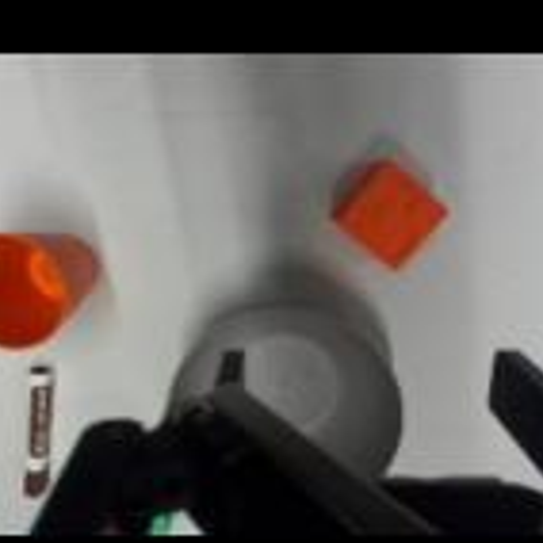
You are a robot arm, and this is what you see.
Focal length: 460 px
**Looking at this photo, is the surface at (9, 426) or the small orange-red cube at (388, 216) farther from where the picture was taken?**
Measured from the camera, the farther of the surface at (9, 426) and the small orange-red cube at (388, 216) is the surface at (9, 426).

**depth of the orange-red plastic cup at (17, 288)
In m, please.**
From where the picture was taken, the orange-red plastic cup at (17, 288) is about 0.363 m away.

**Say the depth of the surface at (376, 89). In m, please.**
The surface at (376, 89) appears at a camera distance of 0.352 m.

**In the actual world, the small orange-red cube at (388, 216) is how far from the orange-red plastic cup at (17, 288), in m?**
The small orange-red cube at (388, 216) and the orange-red plastic cup at (17, 288) sit about 0.286 m from each other.

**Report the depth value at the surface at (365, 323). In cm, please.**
The range from the camera to the surface at (365, 323) is 38.3 cm.

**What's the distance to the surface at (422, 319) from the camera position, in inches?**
The distance from the camera to the surface at (422, 319) is 15.0 in.

